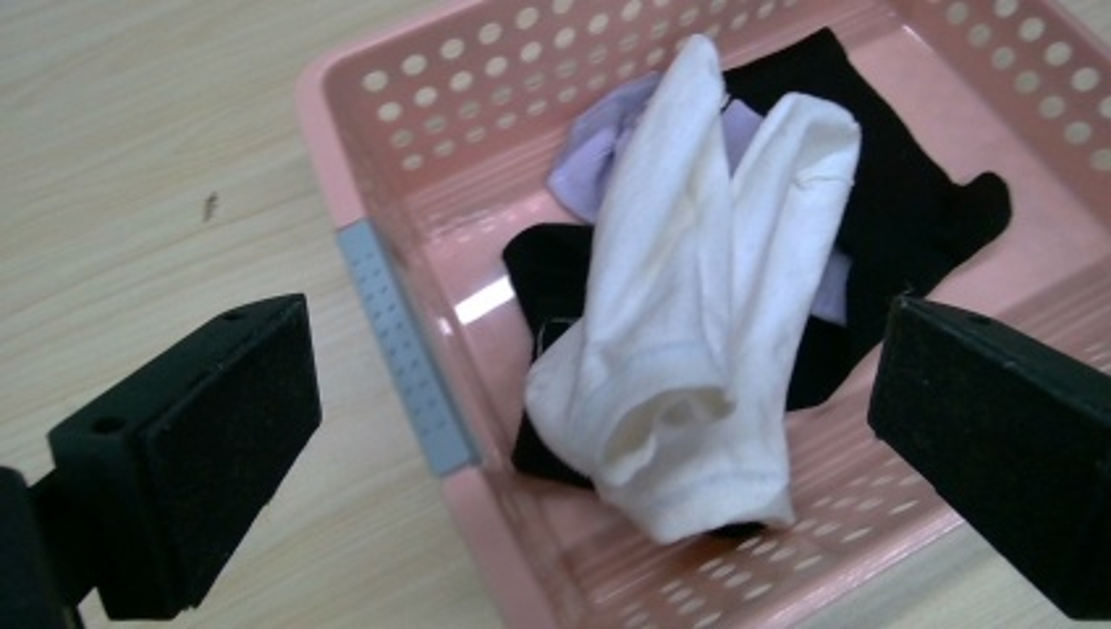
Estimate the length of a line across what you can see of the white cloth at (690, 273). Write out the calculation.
Real span ≈ 14.7 cm
Edges: (645, 530), (719, 115)
Apparent span = √((719 − 645)² + (530 − 115)²) = 422 px
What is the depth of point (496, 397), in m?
0.233
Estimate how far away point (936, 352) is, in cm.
8.0
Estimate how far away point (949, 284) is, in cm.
24.0
